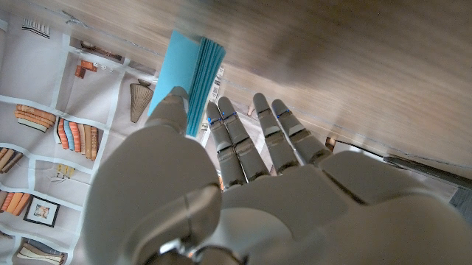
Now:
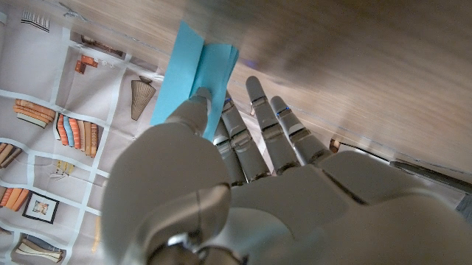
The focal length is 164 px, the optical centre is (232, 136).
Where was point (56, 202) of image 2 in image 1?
[57, 206]
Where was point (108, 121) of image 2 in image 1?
[108, 124]
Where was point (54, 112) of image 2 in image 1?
[55, 116]
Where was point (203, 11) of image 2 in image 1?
[195, 18]
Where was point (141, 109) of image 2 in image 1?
[140, 111]
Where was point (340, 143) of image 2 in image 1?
[335, 141]
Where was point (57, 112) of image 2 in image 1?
[58, 116]
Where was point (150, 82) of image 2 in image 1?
[149, 85]
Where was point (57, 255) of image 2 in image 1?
[59, 258]
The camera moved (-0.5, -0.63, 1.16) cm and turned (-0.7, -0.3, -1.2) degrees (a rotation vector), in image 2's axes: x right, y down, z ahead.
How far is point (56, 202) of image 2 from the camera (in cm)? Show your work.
Match in image 1: (57, 206)
Lens distortion: small, but non-square pixels can throw off triangulation
Depth by eye ≈ 58.5 cm
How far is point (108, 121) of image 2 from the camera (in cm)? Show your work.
Match in image 1: (108, 124)
Lens distortion: small
With the camera's turn undone = (108, 124) rotated by (0.7, 0.3, 1.2) degrees = (110, 119)
Shift in x = 110 − 108 = 2 px, too small to triangulate
Depth by eye ≈ 54.6 cm
